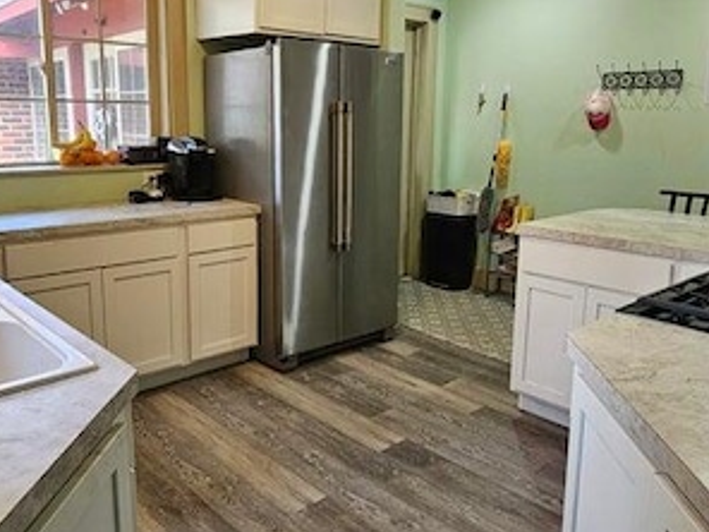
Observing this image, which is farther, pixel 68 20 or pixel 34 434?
pixel 68 20

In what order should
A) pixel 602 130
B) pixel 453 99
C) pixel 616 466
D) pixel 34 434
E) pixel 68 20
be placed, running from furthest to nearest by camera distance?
pixel 453 99 > pixel 602 130 > pixel 68 20 > pixel 616 466 > pixel 34 434

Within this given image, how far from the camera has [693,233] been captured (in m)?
2.60

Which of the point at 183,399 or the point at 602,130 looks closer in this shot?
the point at 183,399

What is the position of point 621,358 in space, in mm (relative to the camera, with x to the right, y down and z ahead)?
(519, 174, 1290)

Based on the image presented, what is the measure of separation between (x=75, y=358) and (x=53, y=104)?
245 centimetres

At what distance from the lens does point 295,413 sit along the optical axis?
2.96m

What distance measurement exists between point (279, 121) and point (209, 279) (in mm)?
871

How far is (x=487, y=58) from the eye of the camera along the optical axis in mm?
4912

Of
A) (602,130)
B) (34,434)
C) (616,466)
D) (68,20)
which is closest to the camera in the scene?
(34,434)

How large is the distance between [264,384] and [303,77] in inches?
61.6

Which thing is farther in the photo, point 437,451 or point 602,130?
point 602,130

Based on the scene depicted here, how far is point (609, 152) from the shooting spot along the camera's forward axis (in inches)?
174

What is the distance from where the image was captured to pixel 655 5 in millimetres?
4040

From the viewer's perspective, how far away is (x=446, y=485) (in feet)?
7.99

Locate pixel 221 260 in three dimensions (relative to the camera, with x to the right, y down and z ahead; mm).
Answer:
(-693, -44, 3260)

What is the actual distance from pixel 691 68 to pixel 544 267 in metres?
2.15

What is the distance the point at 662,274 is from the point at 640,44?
7.87 ft

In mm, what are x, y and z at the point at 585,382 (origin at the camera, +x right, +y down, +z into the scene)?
(476, 235, 1369)

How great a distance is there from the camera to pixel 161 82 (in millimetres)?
3500

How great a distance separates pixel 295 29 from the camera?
3.38 m

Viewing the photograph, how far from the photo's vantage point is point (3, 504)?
2.52ft

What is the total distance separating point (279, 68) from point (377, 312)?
5.04 ft
